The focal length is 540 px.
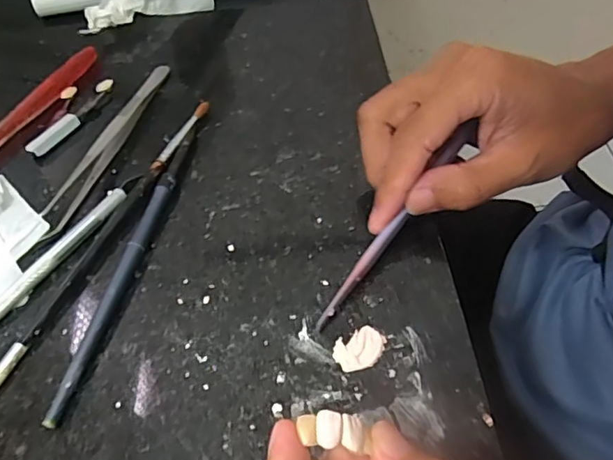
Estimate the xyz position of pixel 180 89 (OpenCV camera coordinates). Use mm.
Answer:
(-80, -89, 340)

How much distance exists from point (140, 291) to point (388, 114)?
14.2 cm

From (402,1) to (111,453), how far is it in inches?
49.08

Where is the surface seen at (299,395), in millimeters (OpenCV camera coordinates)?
(-3, 67, 218)

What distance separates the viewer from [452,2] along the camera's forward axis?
1.282 m

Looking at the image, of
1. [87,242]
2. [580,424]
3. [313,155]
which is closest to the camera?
[87,242]

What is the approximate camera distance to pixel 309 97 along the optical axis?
1.071ft

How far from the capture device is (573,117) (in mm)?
249

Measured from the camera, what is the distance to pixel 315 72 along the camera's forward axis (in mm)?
340

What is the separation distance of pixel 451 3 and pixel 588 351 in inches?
44.32

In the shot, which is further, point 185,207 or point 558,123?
point 185,207

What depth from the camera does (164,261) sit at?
26.0cm

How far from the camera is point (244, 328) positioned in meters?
0.236

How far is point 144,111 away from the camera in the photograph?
0.323 m

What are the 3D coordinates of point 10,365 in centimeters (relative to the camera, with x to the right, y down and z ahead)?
(-12.4, 5.7, 22.9)

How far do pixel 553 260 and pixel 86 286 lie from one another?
345mm

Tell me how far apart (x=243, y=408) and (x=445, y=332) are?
0.090 m

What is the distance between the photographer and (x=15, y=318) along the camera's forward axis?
247 mm

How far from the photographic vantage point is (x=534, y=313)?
16.26 inches

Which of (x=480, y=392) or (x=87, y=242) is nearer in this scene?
(x=480, y=392)

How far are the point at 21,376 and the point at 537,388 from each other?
1.084 feet

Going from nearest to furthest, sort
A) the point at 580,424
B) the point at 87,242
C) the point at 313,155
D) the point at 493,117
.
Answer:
1. the point at 493,117
2. the point at 87,242
3. the point at 313,155
4. the point at 580,424
